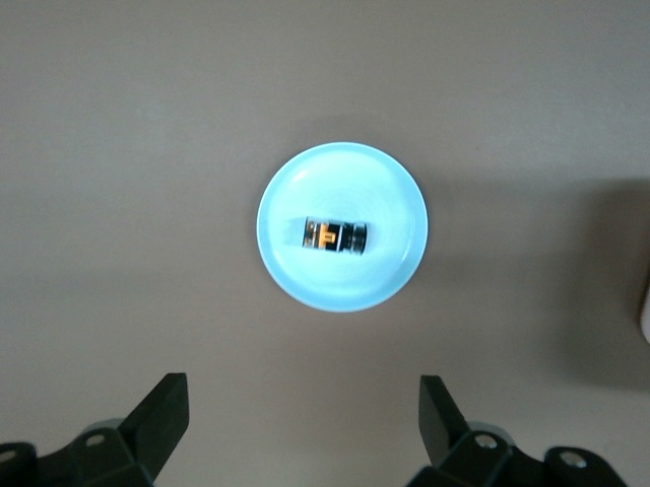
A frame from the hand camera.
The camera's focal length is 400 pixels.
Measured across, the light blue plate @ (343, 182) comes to 18.4 centimeters.
